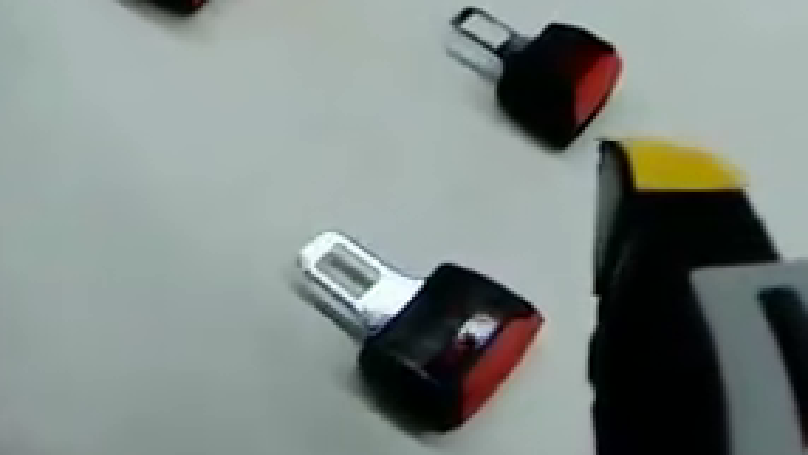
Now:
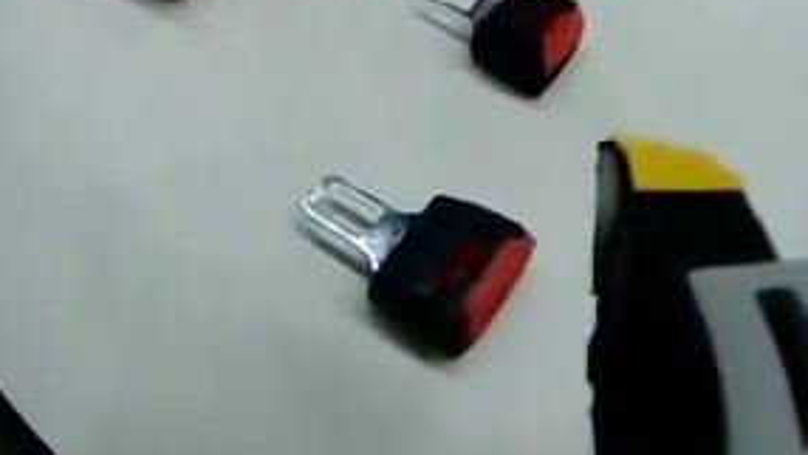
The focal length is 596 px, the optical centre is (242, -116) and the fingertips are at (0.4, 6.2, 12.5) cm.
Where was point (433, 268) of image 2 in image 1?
[432, 344]
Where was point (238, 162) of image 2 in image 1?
[237, 204]
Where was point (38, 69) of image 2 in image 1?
[36, 83]
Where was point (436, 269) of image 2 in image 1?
[435, 345]
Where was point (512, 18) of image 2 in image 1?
[545, 60]
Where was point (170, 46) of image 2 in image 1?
[178, 66]
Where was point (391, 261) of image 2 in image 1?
[389, 329]
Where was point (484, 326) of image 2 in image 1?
[481, 404]
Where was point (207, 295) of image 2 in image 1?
[192, 348]
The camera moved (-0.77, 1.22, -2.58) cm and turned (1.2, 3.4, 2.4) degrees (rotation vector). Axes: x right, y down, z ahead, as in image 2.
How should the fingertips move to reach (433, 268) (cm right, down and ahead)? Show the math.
Match in image 1: (432, 344)
Lens distortion: too large to triangulate
Estimated depth ≈ 16.0 cm
Right of the camera ≈ 6.3 cm
Down from the camera ≈ 12.8 cm
Offset = (right, down, depth) − fingertips = (6.3, 12.8, 16.0) − (0.4, 6.2, 12.5) = (5.9, 6.6, 3.5) cm
Between the fingers? no
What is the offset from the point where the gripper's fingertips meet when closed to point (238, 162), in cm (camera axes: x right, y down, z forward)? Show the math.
Match in image 1: (237, 204)
Lens distortion: too large to triangulate
Estimated depth ≈ 23.6 cm
Right of the camera ≈ -0.2 cm
Down from the camera ≈ 12.0 cm
Offset = (right, down, depth) − fingertips = (-0.2, 12.0, 23.6) − (0.4, 6.2, 12.5) = (-0.6, 5.8, 11.1) cm
Between the fingers? no
